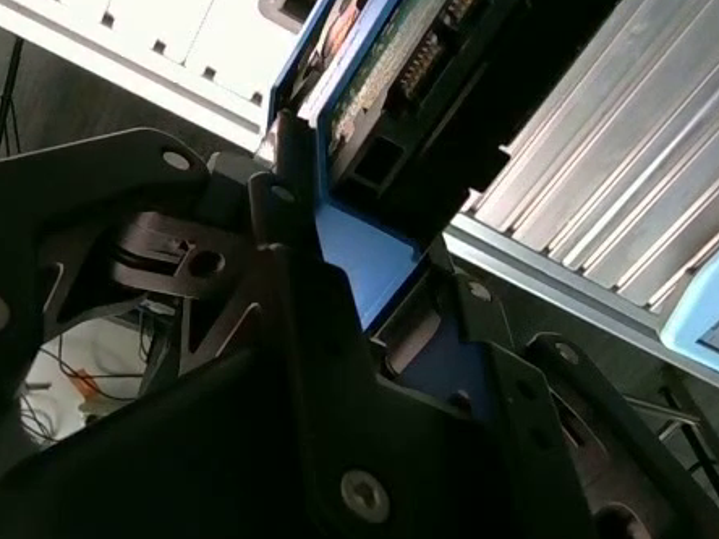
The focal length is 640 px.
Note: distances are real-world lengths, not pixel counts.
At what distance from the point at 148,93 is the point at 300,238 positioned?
40.0cm

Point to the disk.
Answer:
(344, 18)

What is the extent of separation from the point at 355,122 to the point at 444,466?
0.075m

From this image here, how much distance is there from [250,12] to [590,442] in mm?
401

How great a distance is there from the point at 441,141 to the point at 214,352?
56 millimetres

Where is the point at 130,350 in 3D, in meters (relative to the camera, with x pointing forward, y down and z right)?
(1.461, 0.189, -0.534)

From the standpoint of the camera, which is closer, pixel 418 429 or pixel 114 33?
pixel 418 429

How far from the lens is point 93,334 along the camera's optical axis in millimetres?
1427

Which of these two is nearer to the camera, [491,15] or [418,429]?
[418,429]

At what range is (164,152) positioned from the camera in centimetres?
10.6

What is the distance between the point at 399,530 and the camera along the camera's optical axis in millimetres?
69

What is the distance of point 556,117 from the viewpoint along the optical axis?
1.627 ft

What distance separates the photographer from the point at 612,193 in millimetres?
537

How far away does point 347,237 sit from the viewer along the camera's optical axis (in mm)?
129

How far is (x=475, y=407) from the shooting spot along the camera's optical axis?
0.099 m

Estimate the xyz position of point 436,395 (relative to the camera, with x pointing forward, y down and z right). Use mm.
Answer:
(111, 21, 13)

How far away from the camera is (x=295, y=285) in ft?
0.300

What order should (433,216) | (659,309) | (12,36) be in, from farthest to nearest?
(12,36) → (659,309) → (433,216)
